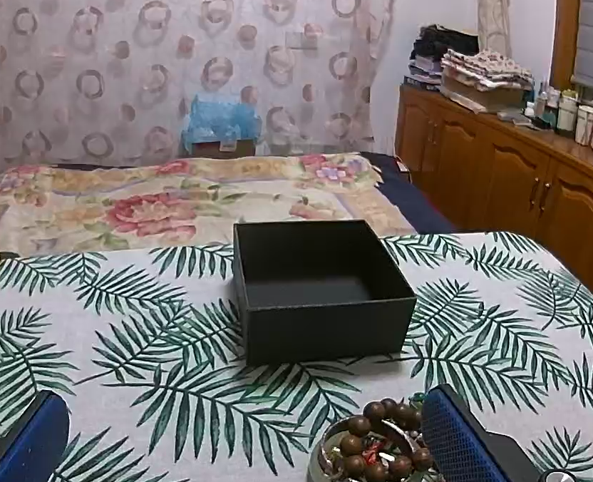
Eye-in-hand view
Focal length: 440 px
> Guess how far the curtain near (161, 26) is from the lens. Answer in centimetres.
The camera is 185.8 cm from the curtain near (161, 26).
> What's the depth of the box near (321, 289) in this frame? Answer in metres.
The camera is 0.416 m from the box near (321, 289).
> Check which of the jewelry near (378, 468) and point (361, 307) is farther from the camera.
Point (361, 307) lies farther out.
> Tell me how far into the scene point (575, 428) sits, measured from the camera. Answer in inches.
Point (575, 428) sits about 10.9 in away.
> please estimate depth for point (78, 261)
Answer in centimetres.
Close to 42.7 cm.
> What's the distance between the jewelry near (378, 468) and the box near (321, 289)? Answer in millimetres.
Best guess: 214 mm.
